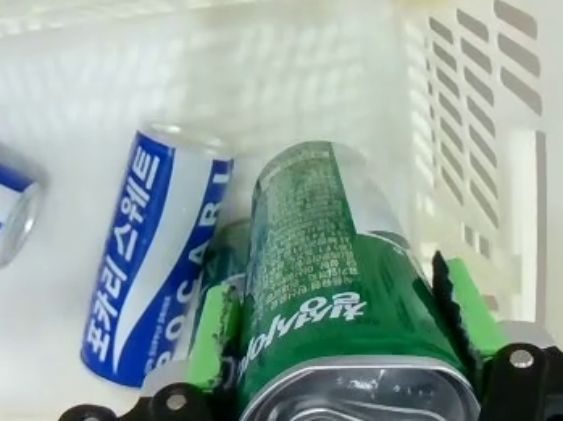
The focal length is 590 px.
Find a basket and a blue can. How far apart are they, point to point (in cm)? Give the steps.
Basket: pixel (436, 8), depth ≈ 25.2 cm
Blue can: pixel (178, 173), depth ≈ 26.2 cm
Offset across the image ≈ 13.8 cm
Depth offset = 26.2 − 25.2 = 1.0 cm
Distance = √(offset across the image² + depth offset²) = √(13.8² + 1.0²) = 13.8 cm
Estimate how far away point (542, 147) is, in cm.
16.7
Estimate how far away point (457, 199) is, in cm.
25.9
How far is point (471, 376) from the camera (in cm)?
10.9
